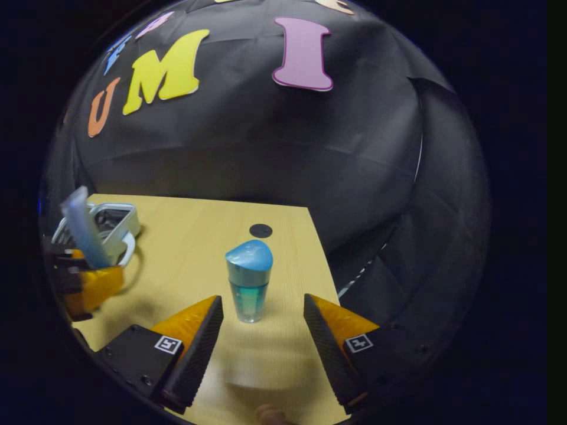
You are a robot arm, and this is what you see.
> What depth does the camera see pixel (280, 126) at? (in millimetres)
About 381 millimetres
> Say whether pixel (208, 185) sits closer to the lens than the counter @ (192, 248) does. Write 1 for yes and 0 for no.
0
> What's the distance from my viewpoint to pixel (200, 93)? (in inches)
About 11.8 inches
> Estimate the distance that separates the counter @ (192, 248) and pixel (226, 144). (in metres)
About 0.308 metres
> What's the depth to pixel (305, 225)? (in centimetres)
About 44.4 centimetres
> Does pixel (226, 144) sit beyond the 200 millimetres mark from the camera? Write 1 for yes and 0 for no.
1
